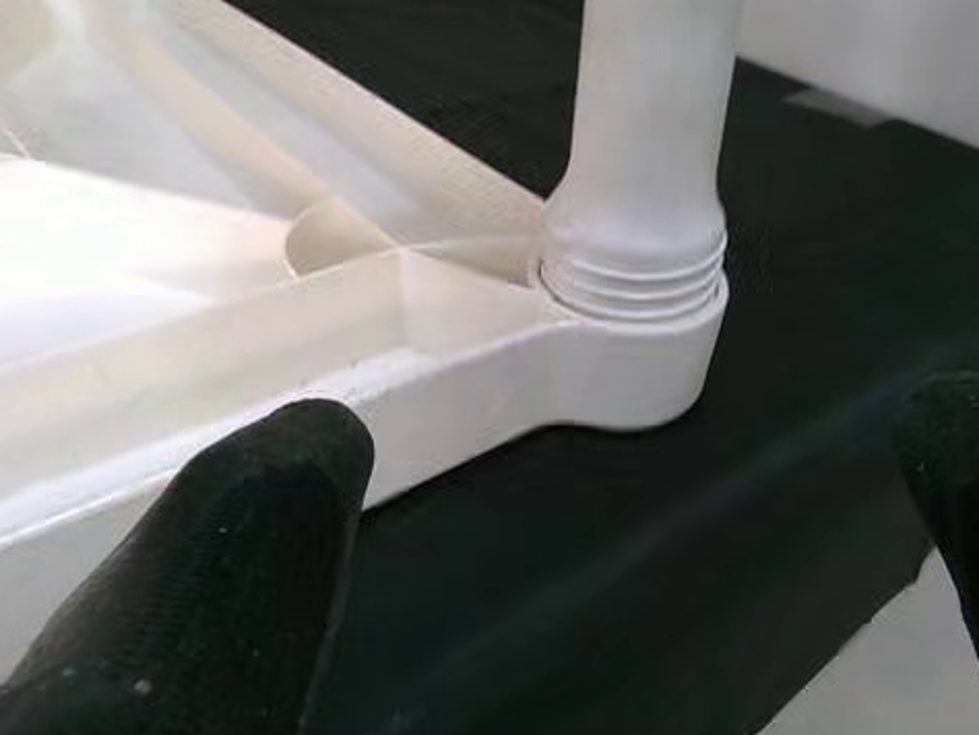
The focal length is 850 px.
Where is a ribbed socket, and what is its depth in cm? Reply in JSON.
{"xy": [630, 275], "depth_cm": 22.7}
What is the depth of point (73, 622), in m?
0.061
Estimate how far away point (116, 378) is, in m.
0.183
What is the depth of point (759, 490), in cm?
24.6
